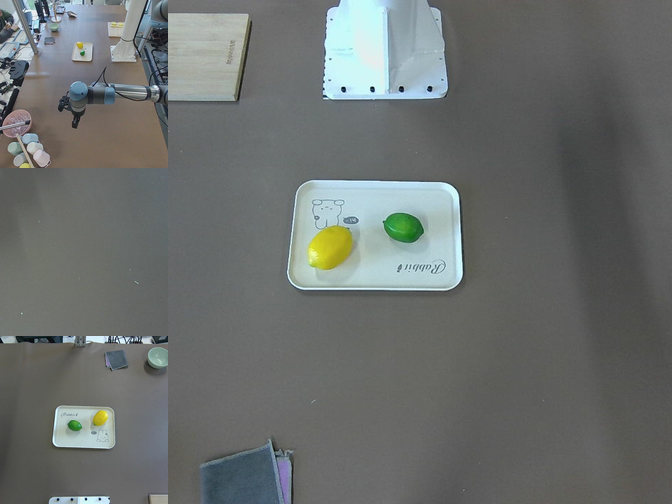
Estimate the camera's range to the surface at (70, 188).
About 38.8 cm.
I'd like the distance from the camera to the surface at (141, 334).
About 39.0 cm.
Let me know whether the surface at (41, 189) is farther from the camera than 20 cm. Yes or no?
Yes.
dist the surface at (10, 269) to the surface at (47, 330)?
About 12.3 cm.
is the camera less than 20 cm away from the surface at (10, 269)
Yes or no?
No.
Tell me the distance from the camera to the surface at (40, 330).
About 38.3 cm.
